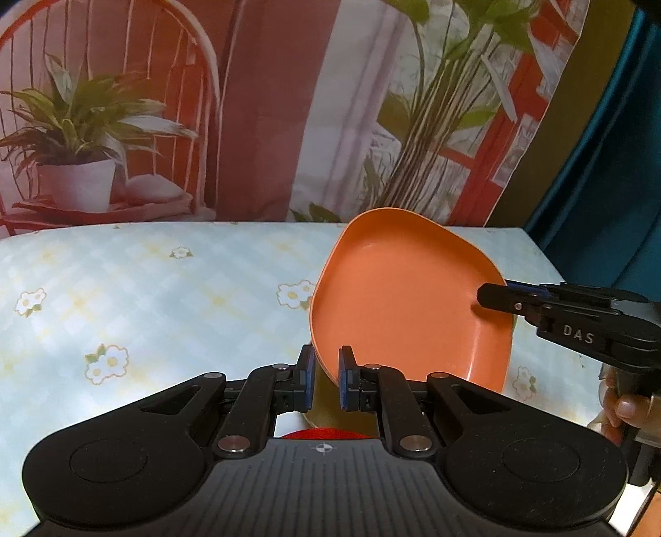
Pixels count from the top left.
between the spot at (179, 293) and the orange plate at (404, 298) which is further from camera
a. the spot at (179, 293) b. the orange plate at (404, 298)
a.
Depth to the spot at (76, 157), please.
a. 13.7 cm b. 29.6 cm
b.
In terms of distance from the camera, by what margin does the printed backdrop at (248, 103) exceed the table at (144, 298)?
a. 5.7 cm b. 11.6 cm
a.
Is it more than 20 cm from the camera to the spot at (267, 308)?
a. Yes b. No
a.
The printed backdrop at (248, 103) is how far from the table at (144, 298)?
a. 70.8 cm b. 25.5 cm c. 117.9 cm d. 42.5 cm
b.
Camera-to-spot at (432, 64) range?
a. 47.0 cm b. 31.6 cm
b.
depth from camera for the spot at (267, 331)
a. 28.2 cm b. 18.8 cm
a.
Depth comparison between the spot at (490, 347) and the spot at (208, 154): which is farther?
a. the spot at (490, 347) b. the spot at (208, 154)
b.
